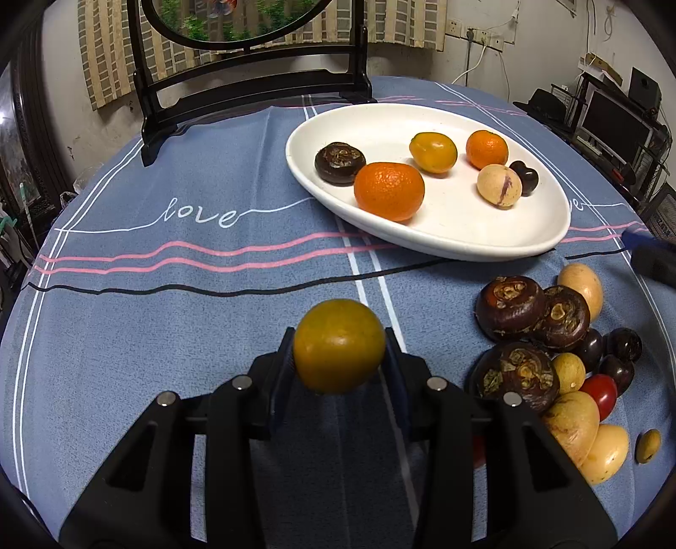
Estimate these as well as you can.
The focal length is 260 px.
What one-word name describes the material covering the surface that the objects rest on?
Cloth

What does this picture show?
A black two-fingered gripper holds a round yellow-green fruit above a blue cloth, with a white plate of produce behind it and a pile of more produce to the right.

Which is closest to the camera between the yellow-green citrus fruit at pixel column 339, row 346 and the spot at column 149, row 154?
the yellow-green citrus fruit at pixel column 339, row 346

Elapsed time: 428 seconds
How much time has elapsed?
428 seconds

